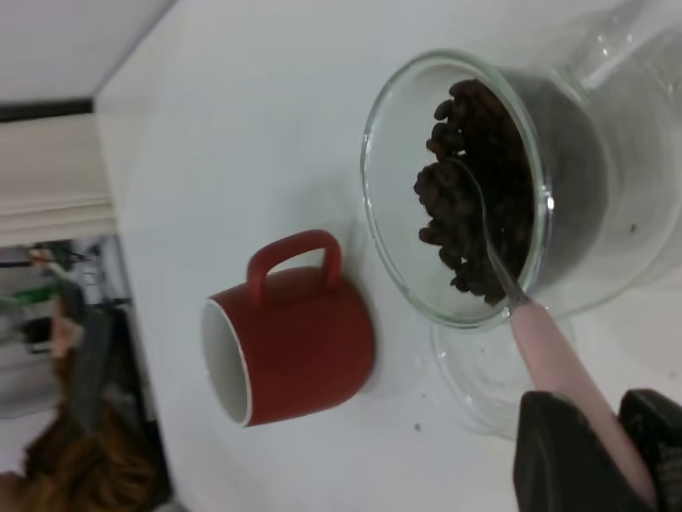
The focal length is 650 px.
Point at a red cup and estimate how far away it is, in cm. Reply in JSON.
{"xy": [288, 335], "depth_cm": 36.8}
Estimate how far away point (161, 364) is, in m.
0.893
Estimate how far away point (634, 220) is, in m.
0.237
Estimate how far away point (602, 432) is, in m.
0.119
